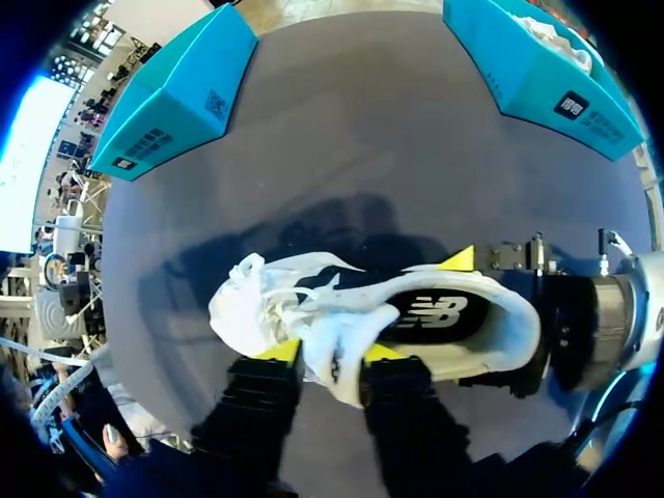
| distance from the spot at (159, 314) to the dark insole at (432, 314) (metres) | 0.42 |
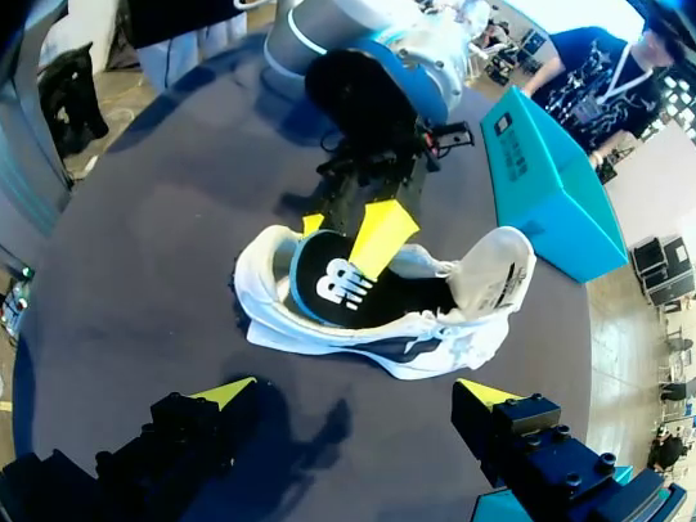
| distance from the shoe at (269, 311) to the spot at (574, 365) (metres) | 0.54 |
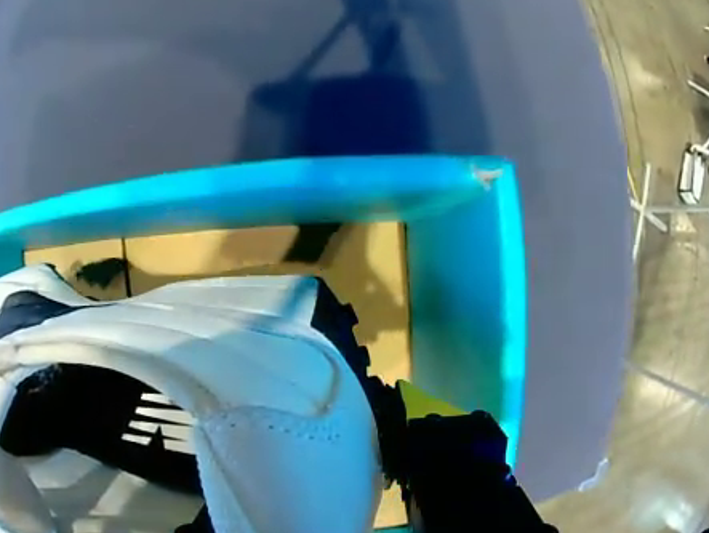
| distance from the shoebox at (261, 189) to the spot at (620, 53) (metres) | 1.90 |
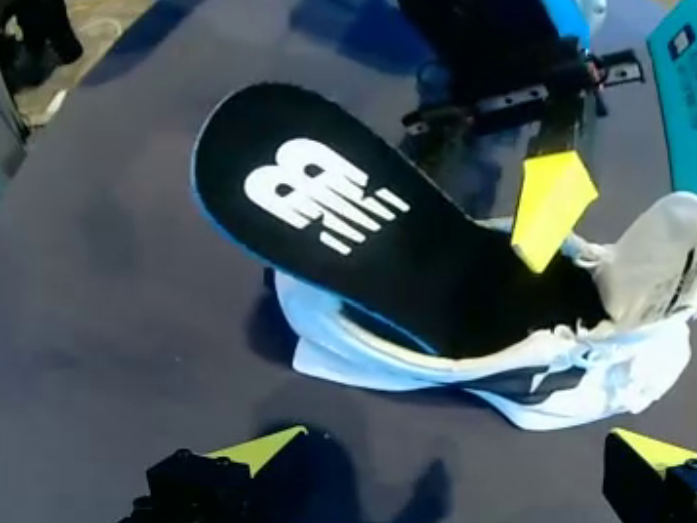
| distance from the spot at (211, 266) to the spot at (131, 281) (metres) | 0.06 |
